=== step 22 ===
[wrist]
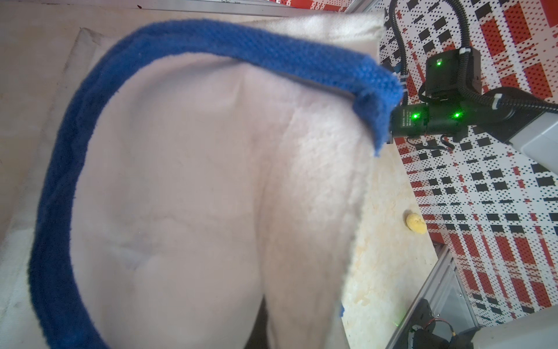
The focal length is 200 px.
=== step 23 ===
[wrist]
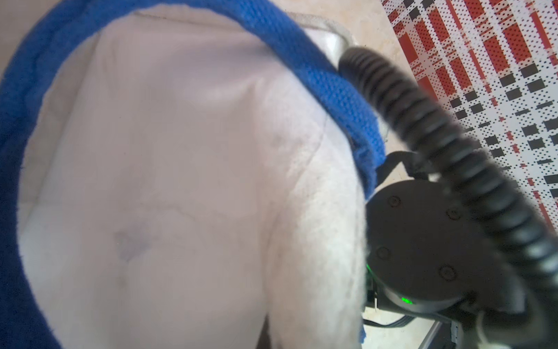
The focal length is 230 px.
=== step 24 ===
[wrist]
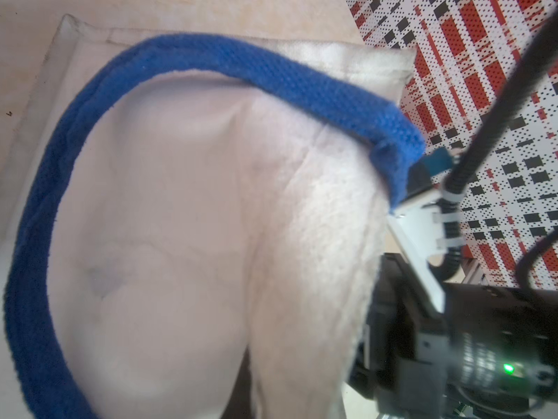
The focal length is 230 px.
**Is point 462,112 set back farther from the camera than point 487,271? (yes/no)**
No.

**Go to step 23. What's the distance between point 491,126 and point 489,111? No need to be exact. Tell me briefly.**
roughly 35 millimetres

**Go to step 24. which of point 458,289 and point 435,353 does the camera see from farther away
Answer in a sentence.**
Point 458,289 is more distant.

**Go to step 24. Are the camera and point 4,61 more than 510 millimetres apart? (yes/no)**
No.

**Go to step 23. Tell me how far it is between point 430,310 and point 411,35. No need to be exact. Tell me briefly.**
approx 661 millimetres

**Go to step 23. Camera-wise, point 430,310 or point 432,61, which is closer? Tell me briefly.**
Point 430,310, I think.

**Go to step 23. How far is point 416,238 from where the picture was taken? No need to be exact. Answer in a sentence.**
It's about 112 millimetres away.

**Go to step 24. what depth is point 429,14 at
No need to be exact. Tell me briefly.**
510 millimetres.

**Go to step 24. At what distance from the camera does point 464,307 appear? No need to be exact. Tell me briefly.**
Roughly 141 millimetres from the viewpoint.

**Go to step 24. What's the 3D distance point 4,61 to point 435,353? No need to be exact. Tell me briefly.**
Straight line: 443 millimetres.

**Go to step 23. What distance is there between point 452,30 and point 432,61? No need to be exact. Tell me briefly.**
Around 72 millimetres, point to point.

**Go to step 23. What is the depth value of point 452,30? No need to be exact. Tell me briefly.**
Roughly 504 millimetres.

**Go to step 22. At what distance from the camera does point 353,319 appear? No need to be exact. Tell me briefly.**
About 396 millimetres.

